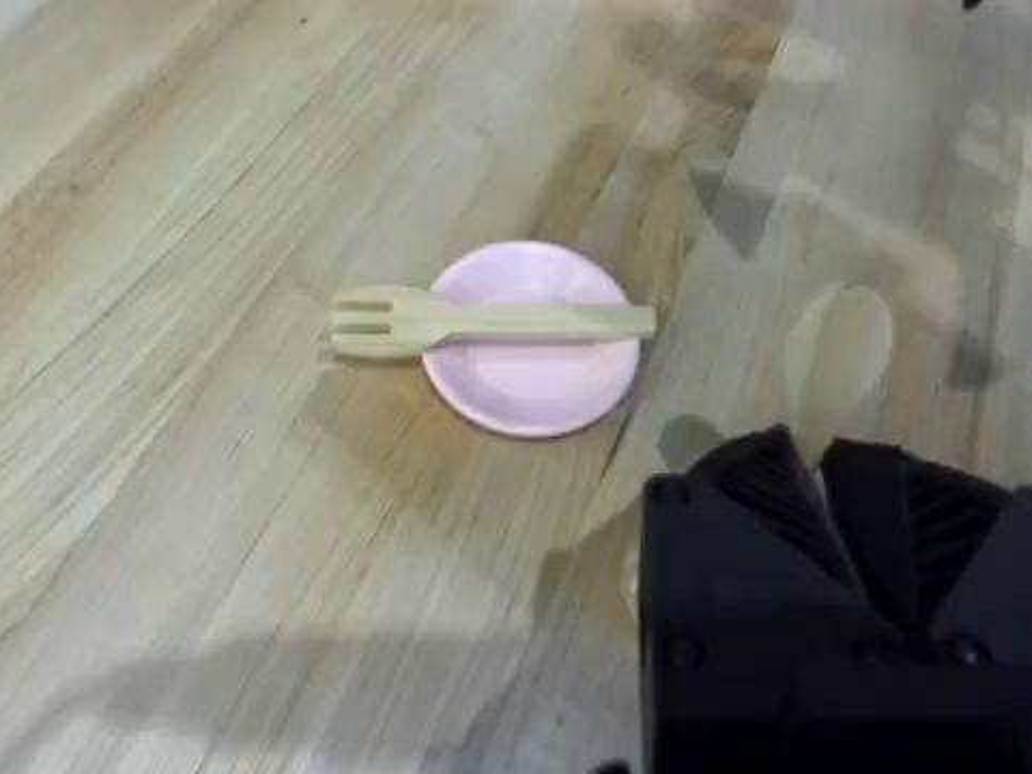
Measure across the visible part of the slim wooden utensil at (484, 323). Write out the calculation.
True size ≈ 11.5 cm
Endpoints: (325, 323), (656, 323)
Size in the image = 656 − 325 = 331 px
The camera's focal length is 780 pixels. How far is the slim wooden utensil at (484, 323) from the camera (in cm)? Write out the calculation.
Distance from the camera = focal length × true size ÷ size in the image = 780 × 11.5 ÷ 331 = 27.1 cm
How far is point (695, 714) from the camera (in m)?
0.099
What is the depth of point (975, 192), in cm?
38.1
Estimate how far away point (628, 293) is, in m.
0.312
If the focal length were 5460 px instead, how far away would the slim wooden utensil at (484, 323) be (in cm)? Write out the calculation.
Distance from the camera = focal length × true size ÷ size in the image = 5460 × 11.5 ÷ 331 = 189.7 cm
